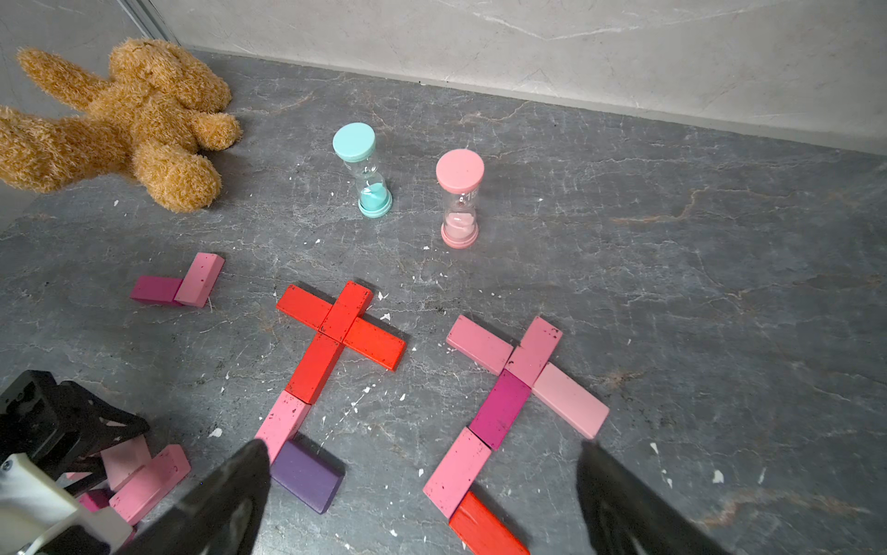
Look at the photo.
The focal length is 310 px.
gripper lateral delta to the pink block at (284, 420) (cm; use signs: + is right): -13.5
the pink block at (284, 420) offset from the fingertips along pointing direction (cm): 14.1
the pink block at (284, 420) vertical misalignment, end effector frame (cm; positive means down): 15.3
